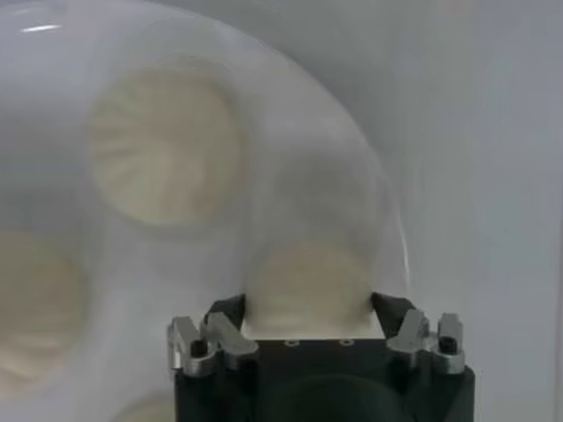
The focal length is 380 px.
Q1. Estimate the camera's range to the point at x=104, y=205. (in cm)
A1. Around 20.6 cm.

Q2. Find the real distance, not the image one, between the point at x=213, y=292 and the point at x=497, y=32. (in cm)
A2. Around 29.5 cm.

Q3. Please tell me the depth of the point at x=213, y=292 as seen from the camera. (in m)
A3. 0.244 m or so.

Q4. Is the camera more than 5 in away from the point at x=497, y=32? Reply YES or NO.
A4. YES

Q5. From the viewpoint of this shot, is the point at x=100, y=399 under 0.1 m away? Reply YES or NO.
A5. NO

